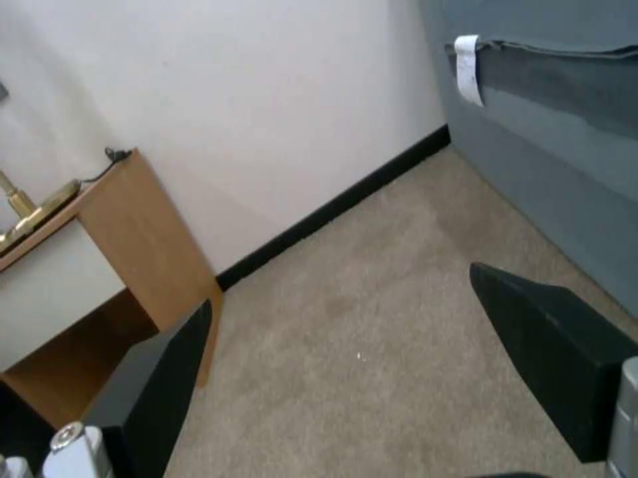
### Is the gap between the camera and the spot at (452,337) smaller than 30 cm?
no

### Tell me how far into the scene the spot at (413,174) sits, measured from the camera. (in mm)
around 998 mm

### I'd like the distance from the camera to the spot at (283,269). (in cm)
around 101.1 cm

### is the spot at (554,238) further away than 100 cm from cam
no

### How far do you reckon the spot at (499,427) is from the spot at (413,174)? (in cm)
around 64.5 cm

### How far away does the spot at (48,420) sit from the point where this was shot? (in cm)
around 82.2 cm

